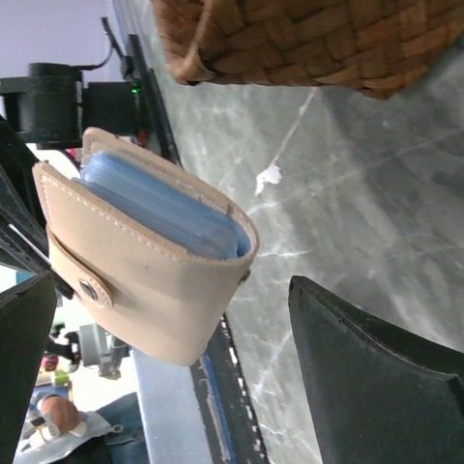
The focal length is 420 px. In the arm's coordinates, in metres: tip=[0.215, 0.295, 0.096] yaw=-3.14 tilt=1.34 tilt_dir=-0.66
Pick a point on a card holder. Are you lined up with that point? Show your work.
Card holder: pixel (154, 289)
Where the gripper would land if lowered straight down: (170, 282)
Offset right in the picture ≈ 0.002 m
Offset up in the picture ≈ -0.002 m
Picture right, in the arm's axes = (cos(yaw), sin(yaw)) = (cos(-3.14), sin(-3.14)) = (-1.000, -0.002)
Picture up, in the arm's axes = (-sin(yaw), cos(yaw)) = (0.002, -1.000)
Move = offset right × picture right + offset up × picture up = 0.002 × (-1.000, -0.002) + (-0.002) × (0.002, -1.000) = (-0.002, 0.002) m
Goal = tip + move = (0.215, 0.295) + (-0.002, 0.002) = (0.213, 0.297) m
Length of the move = √((-0.002)² + 0.002²) = 0.003 m
Lined up (within 0.02 m)? 0.003 < 0.02, so yes
